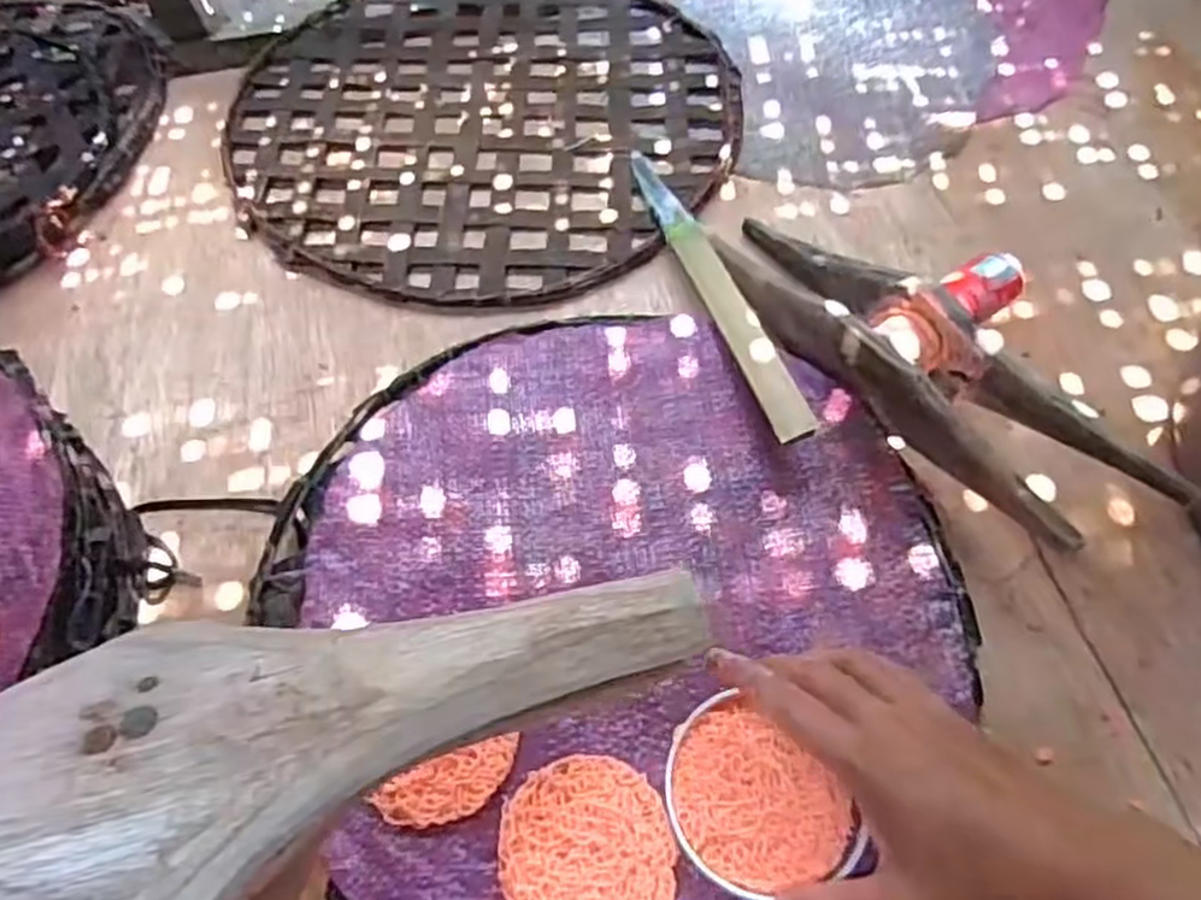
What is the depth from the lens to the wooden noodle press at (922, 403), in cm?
48.9
